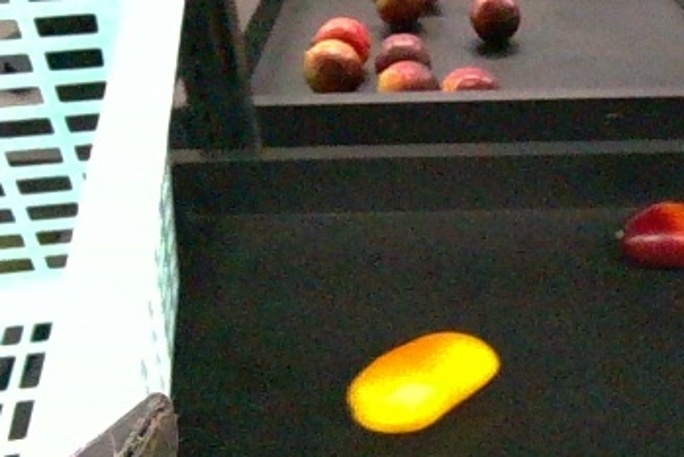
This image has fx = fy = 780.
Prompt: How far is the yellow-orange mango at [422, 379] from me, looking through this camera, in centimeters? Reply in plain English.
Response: In this image, the depth of the yellow-orange mango at [422, 379] is roughly 57.4cm.

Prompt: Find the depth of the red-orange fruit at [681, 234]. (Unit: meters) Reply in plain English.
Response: The red-orange fruit at [681, 234] appears at a camera distance of 0.726m.

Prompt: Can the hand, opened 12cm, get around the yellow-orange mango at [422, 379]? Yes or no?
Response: yes

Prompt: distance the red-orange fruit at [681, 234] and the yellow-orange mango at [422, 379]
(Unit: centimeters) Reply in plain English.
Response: The actual distance between the red-orange fruit at [681, 234] and the yellow-orange mango at [422, 379] is close to 30.4cm.

